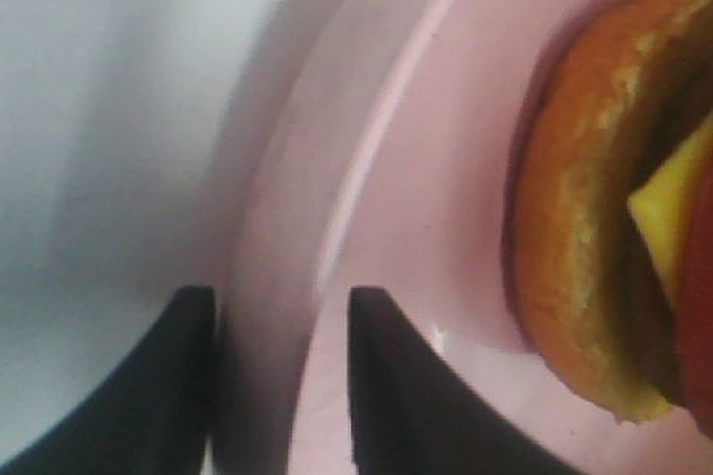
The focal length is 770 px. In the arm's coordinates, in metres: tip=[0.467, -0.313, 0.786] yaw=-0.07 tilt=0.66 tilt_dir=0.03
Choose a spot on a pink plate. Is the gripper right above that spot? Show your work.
Pink plate: pixel (382, 189)
Where the gripper would land: (213, 291)
Gap right in the image ≈ 0.032 m
Gap up in the image ≈ 0.014 m
Image right, in the arm's axes = (cos(yaw), sin(yaw)) = (cos(-0.07), sin(-0.07)) = (0.998, -0.070)
Image up, in the arm's axes = (-sin(yaw), cos(yaw)) = (0.070, 0.998)
Move = gap right × image right + gap up × image up = 0.032 × (0.998, -0.070) + 0.014 × (0.070, 0.998) = (0.033, 0.012) m
Target = tip + move = (0.467, -0.313) + (0.033, 0.012) = (0.500, -0.301) m
Distance to move = √(0.033² + 0.012²) = 0.035 m
Lined up (within 0.02 m)? 0.035 ≥ 0.02, so no
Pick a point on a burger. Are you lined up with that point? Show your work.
Burger: pixel (647, 205)
Where the gripper would land: (213, 291)
Gap right in the image ≈ 0.066 m
Gap up in the image ≈ 0.014 m
Image right, in the arm's axes = (cos(yaw), sin(yaw)) = (cos(-0.07), sin(-0.07)) = (0.998, -0.070)
Image up, in the arm's axes = (-sin(yaw), cos(yaw)) = (0.070, 0.998)
Move = gap right × image right + gap up × image up = 0.066 × (0.998, -0.070) + 0.014 × (0.070, 0.998) = (0.067, 0.009) m
Target = tip + move = (0.467, -0.313) + (0.067, 0.009) = (0.534, -0.304) m
Distance to move = √(0.067² + 0.009²) = 0.068 m
Lined up (within 0.02 m)? 0.068 ≥ 0.02, so no
